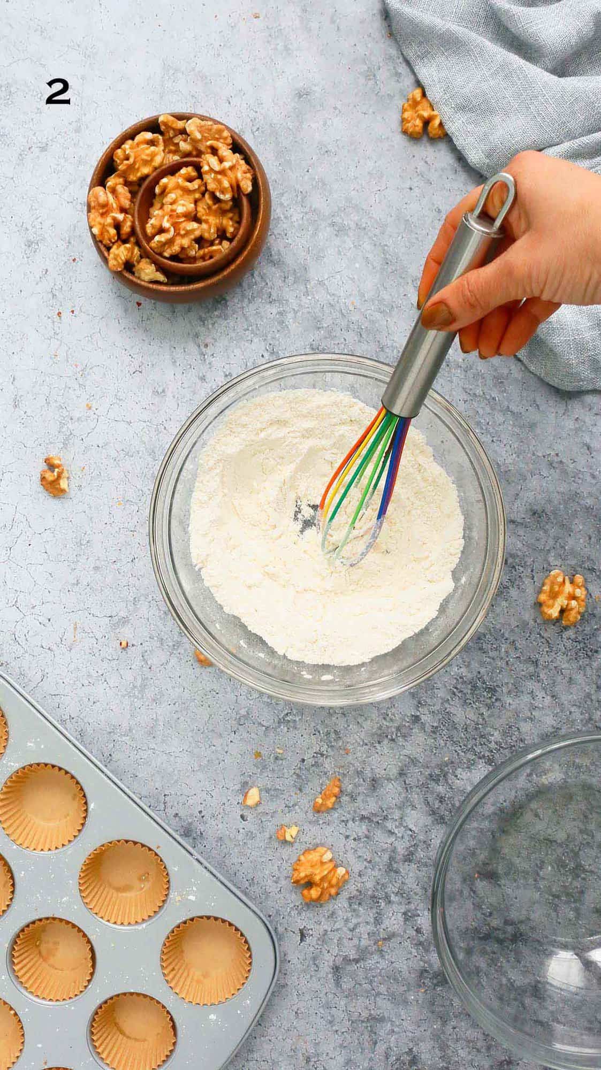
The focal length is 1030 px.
The range from the camera to the glass mixing bowl at pixel (249,645) is 590mm.
Measured in 3D, the distance from the point at (390,798) to the wooden bowl at pixel (222,274) is 319mm.
The wooden bowl at pixel (222,274) sits 587mm from the camera.
Along the camera's viewing axis, the brown paper cupcake liner at pixel (123,881) is 614mm out.
In this image, the depth of the point at (54,29) is roughly 624mm.
From the viewpoint of this photo, the point at (390,798) is 604mm away.
